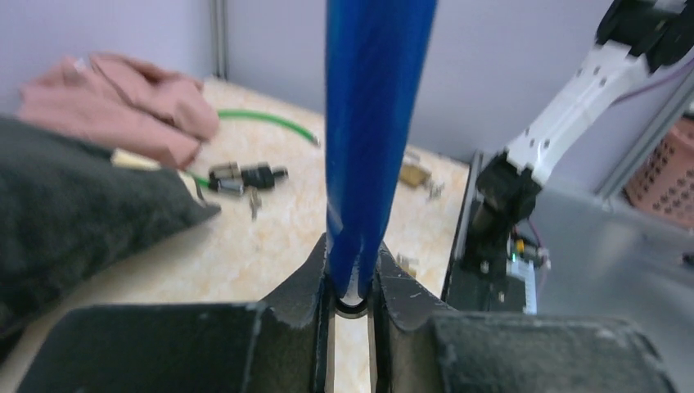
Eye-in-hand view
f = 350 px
How far is the point at <472, 300> from where the picture was taken?
[A] 49.9cm [B] 76.2cm
[A] 49.9cm
What's the camera's distance to the point at <171, 118>?
[A] 57.9cm [B] 27.2cm [C] 262.5cm [D] 123.3cm
[A] 57.9cm
What's the range from the camera to the point at <187, 50>?
[A] 175.7cm [B] 352.6cm [C] 707.8cm [D] 87.5cm
[D] 87.5cm
Camera-to-point at <85, 241> range?
[A] 47.7cm [B] 33.2cm
[B] 33.2cm
The point at <415, 183> is how far from the camera?
[A] 69.5cm [B] 42.4cm
[A] 69.5cm
What's the depth to the point at <463, 268>?
[A] 16.2cm [B] 54.6cm [C] 29.7cm [D] 100.1cm
[B] 54.6cm
what is distance between the point at <85, 241> and the point at <472, 300>
[A] 22.9cm [B] 11.2cm [C] 46.7cm [D] 95.4cm
[C] 46.7cm
